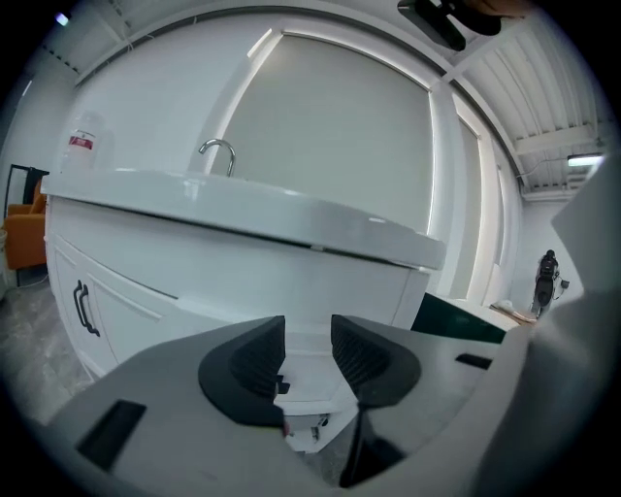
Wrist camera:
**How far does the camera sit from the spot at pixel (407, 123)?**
~82.7 cm.

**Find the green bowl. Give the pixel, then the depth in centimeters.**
No green bowl visible.

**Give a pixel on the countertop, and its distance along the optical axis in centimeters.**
(291, 218), 13.4 cm

